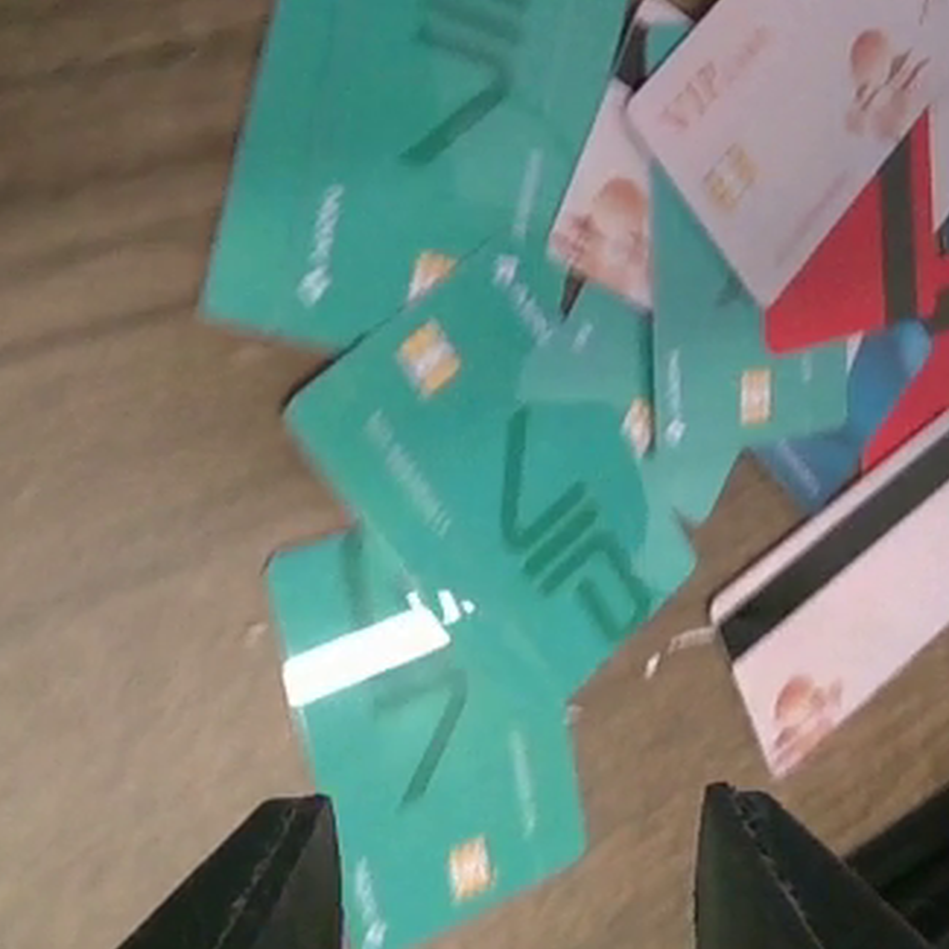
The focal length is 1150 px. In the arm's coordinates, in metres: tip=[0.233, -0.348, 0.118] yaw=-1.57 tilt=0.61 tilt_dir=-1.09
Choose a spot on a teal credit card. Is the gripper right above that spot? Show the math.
Teal credit card: pixel (433, 71)
Where the gripper would land: (166, 567)
Error right in the image ≈ 0.049 m
Error up in the image ≈ 0.082 m
Image right, in the arm's axes = (cos(yaw), sin(yaw)) = (cos(-1.57), sin(-1.57)) = (0.001, -1.000)
Image up, in the arm's axes = (-sin(yaw), cos(yaw)) = (1.000, 0.001)
Move = error right × image right + error up × image up = 0.049 × (0.001, -1.000) + 0.082 × (1.000, 0.001) = (0.082, -0.049) m
Goal = tip + move = (0.233, -0.348) + (0.082, -0.049) = (0.315, -0.397) m
Distance to move = √(0.082² + (-0.049)²) = 0.096 m
Lined up (within 0.02 m)? 0.096 ≥ 0.02, so no
